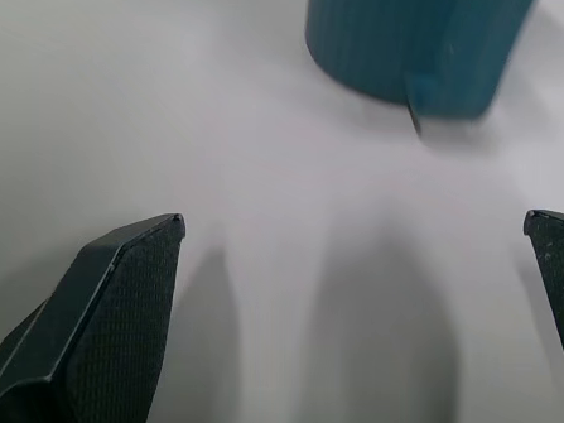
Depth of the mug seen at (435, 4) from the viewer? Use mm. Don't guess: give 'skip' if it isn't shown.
126
